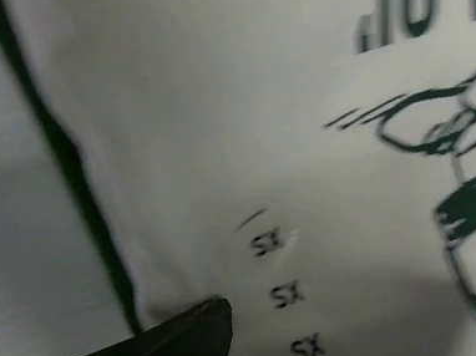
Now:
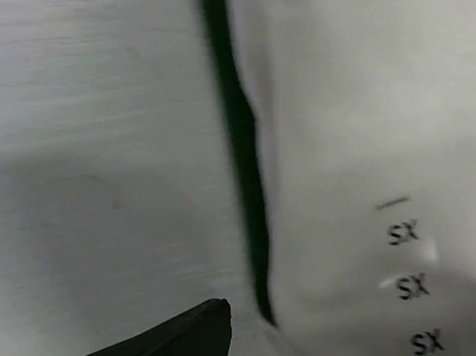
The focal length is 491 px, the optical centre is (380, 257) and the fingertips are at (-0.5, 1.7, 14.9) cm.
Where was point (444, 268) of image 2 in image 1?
[316, 271]
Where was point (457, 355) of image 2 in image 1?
out of view
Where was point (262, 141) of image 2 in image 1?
[90, 169]
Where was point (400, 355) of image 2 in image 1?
out of view
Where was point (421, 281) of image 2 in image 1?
[296, 288]
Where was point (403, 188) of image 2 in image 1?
[258, 198]
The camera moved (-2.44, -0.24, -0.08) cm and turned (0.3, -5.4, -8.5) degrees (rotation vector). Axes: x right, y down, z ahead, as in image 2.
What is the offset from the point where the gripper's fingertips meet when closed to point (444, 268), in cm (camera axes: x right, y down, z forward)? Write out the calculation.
In image 1: (316, 271)
Lens distortion: small
Corrected for the turn = (316, 271) rotated by (-0.3, 5.4, 8.5) degrees = (361, 267)
Shift in x = 361 - 444 = -83 px
Pixels from centre = 361 - 380 = -19 px
Depth = (focal length * move right - pixels from centre * move ahead) / shift = (491 * (-2.44) - (-19) * (-0.08)) / (-83) = (-1198.04 - 1.52) / (-83) = -1199.56 / (-83) = 14.5 cm
Right of the camera = (x - centre x) * depth / focal length = (444 - 380) * 14.5 / 491 = 1.9 cm
Down from the camera = (y - centre y) * depth / focal length = (268 - 257) * 14.5 / 491 = 0.3 cm
From the fingertips = (right, down, depth) - fingertips = (1.9, 0.3, 14.5) - (-0.5, 1.7, 14.9) = (2.4, -1.4, -0.4) cm
Would the fingertips close on that exact spot? maybe
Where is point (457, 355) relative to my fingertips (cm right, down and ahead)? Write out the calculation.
In image 1: out of view, so can't triangulate
Depth by eye ~ 15.9 cm
Right of the camera = (x - centre x) * depth / focal length = (457 - 380) * 15.9 / 491 = 2.5 cm
Down from the camera = (y - centre y) * depth / focal length = (355 - 257) * 15.9 / 491 = 3.2 cm
From the fingertips = (right, down, depth) - fingertips = (2.5, 3.2, 15.9) - (-0.5, 1.7, 14.9) = (3.0, 1.5, 1.0) cm
Would the fingertips close on that exact spot? maybe
